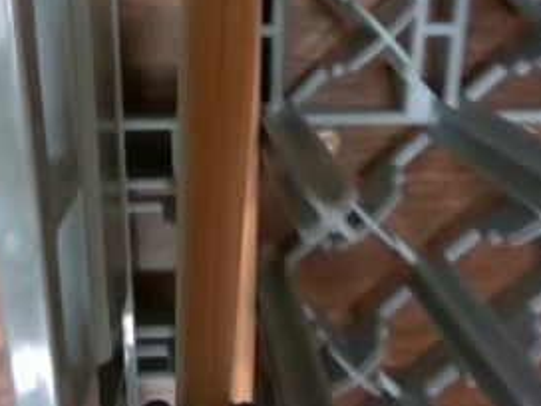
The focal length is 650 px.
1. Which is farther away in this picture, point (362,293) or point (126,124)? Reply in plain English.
Looks like point (362,293).
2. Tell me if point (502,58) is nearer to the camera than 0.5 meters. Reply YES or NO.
YES
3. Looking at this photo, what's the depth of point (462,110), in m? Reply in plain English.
About 0.196 meters.
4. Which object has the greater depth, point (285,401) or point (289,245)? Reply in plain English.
That would be point (289,245).
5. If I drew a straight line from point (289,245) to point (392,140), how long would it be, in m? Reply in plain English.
About 0.048 meters, straight-line.
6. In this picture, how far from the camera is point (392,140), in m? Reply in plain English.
0.208 meters from the camera.
